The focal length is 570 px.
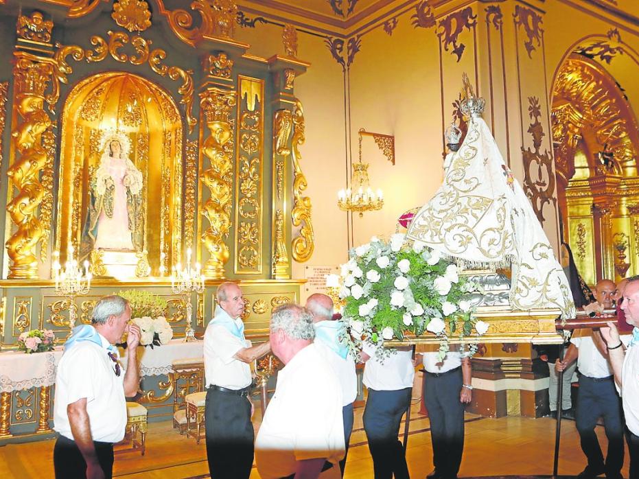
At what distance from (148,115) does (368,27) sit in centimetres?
394

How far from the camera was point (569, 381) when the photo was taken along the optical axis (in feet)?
23.8

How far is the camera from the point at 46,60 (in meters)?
6.97

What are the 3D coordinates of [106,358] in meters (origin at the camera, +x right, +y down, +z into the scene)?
(-1.14, 0.64, 3.15)

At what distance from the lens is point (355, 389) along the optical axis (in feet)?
13.8

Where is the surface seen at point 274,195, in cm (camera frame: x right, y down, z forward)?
(-66, -65, 841)

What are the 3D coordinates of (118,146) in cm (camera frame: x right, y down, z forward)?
(-267, -124, 776)

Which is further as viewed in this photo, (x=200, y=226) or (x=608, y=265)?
(x=608, y=265)

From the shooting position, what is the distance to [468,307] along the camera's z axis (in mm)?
2604

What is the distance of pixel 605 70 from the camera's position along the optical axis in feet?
30.8

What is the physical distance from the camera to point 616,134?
33.2 ft

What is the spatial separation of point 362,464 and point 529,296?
10.5 ft

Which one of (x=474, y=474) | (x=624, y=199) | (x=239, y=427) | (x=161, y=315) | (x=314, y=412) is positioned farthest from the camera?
(x=624, y=199)

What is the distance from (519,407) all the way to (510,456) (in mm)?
1875

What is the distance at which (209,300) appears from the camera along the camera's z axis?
7.82 m

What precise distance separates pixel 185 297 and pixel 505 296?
222 inches

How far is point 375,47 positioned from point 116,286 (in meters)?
5.50

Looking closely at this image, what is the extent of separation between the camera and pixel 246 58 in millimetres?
8283

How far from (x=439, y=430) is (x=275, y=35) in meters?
7.01

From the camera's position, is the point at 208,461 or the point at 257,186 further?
the point at 257,186

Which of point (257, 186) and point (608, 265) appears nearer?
point (257, 186)

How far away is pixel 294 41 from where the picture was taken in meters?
8.48

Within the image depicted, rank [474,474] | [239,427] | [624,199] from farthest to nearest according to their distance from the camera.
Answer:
[624,199] → [474,474] → [239,427]
